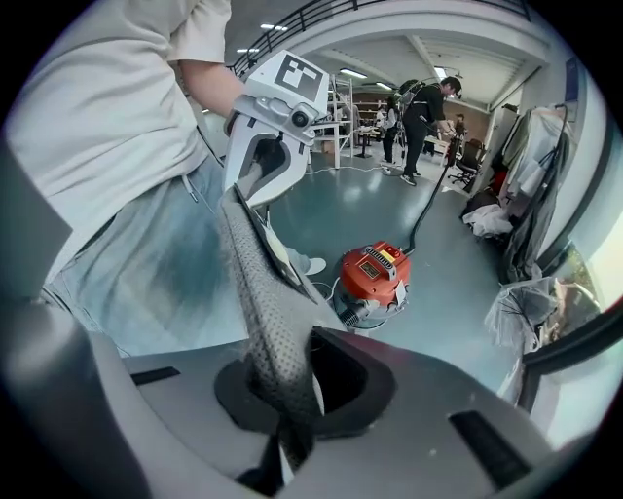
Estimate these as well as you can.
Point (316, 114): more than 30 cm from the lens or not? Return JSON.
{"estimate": false}

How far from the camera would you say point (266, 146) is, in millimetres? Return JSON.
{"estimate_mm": 147}

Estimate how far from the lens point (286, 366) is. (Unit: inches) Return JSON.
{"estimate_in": 2.7}

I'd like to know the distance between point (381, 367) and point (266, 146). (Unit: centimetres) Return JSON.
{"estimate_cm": 21.4}

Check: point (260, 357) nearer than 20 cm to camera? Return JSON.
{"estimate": true}

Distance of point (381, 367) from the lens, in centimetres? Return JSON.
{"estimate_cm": 5.2}

